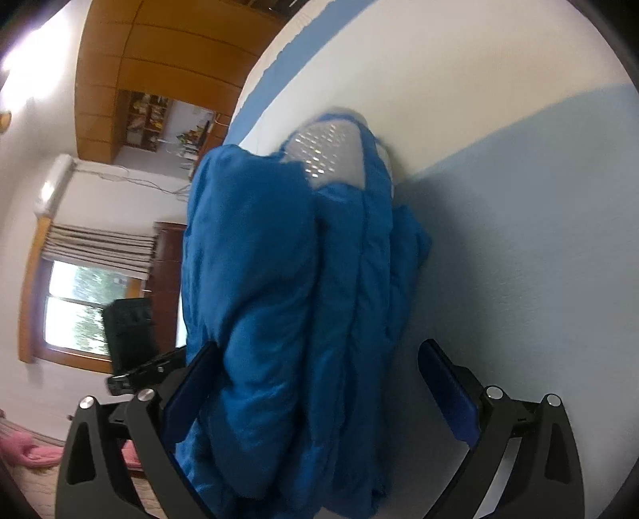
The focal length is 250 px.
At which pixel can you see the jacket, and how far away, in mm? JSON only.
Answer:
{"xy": [288, 303], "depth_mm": 86}

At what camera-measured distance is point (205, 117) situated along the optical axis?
2.365m

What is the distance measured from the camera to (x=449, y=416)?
0.229 ft

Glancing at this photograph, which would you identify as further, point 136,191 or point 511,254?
point 136,191

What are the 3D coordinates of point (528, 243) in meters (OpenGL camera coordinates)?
(0.082, 0.010, -0.070)

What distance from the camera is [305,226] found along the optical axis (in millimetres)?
89

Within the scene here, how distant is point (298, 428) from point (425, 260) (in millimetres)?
96

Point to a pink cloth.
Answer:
(28,451)

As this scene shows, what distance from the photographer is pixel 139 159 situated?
229.9 cm

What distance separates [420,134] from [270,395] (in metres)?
0.153

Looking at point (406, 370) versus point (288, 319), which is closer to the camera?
point (288, 319)

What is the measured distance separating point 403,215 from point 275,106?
36.9 centimetres

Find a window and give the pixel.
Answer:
(80,311)

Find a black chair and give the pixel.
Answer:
[127,335]

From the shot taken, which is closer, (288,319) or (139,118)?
(288,319)

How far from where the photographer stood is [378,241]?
9.8 cm

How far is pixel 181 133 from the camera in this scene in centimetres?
246.4

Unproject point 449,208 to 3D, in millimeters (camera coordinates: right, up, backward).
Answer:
(61, 29, -102)

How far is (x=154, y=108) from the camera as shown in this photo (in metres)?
1.878

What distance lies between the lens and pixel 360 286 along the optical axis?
0.095 metres

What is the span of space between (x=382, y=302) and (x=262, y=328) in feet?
0.160
